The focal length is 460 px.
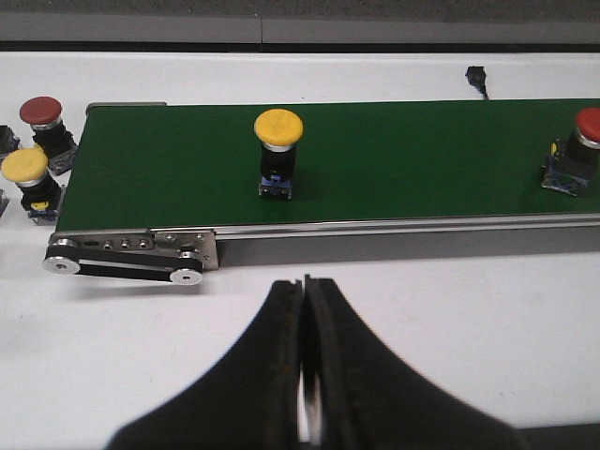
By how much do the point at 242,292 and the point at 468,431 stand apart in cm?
38.2

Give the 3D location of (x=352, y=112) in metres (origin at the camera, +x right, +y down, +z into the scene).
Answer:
(0.054, -0.094, 0.475)

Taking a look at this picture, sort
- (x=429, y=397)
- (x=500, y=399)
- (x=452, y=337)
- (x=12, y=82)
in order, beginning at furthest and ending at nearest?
(x=12, y=82) → (x=452, y=337) → (x=500, y=399) → (x=429, y=397)

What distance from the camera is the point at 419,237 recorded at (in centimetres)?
47.5

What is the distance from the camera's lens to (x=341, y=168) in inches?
16.99

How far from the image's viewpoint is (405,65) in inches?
25.20

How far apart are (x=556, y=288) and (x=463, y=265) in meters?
0.088

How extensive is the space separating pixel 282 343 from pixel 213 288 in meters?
0.358

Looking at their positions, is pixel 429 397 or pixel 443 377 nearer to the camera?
pixel 429 397

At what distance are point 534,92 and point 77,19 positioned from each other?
1.982 ft

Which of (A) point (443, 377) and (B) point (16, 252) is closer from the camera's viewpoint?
(A) point (443, 377)

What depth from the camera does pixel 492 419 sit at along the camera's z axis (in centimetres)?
6.1

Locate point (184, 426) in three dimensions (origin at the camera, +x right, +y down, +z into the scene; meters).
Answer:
(-0.015, 0.028, 0.059)

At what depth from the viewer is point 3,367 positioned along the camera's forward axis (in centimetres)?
37.7

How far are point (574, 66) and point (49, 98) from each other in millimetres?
672

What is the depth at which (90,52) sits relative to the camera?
24.34 inches

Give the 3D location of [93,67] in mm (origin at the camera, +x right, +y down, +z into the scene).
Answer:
(-269, -176, 600)

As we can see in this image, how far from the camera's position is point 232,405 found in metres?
0.064

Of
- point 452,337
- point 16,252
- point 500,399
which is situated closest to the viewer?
point 500,399

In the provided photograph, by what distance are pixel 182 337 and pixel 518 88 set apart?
1.729 feet

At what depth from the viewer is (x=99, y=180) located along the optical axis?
16.17 inches

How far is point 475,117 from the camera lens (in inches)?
18.79

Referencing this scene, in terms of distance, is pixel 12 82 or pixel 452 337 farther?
pixel 12 82
